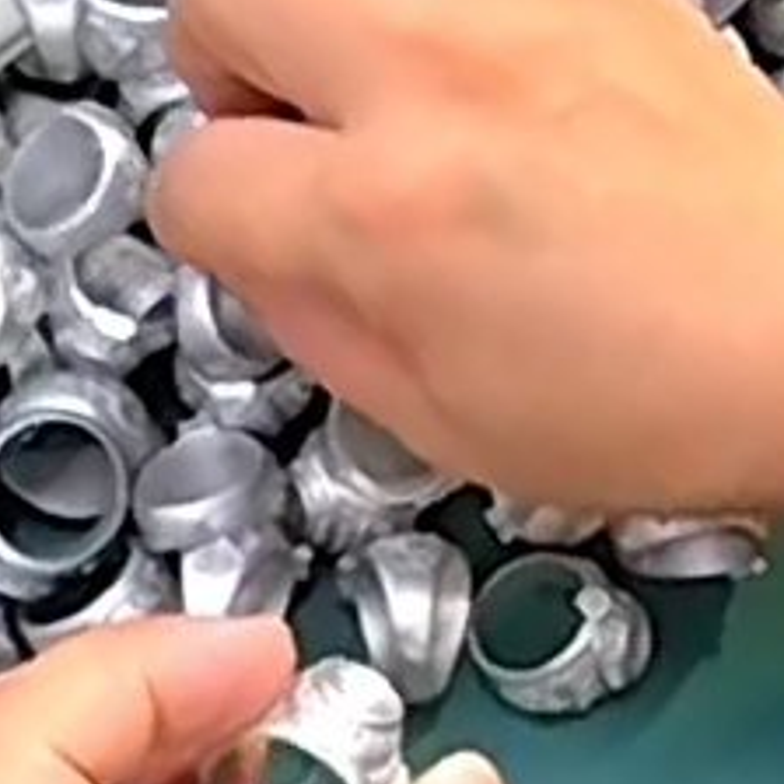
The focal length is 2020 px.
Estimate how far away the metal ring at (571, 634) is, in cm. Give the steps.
Opposite edges: (466, 636), (654, 638)
Actual span ≈ 3.0 cm
Span in pixels = √((654 − 466)² + (638 − 636)²) = 188 px
Distance from the camera = focal length × actual span / span in pixels = 2020 × 3.0 / 188 = 32.2 cm
